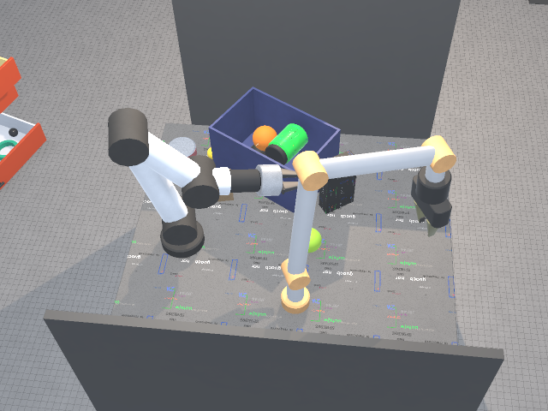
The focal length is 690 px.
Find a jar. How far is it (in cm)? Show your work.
Location: (287, 144)
Edges: (272, 158), (302, 128)
Size in the image = sqrt((302 - 272)^2 + (158 - 128)^2) = 42 px
Real size ≈ 12.1 cm
Depth = focal length * real size / size in the image = 690 * 12.1 / 42 = 198.8 cm
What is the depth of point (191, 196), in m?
1.624
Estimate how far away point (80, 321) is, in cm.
133.5
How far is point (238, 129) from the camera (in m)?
2.024
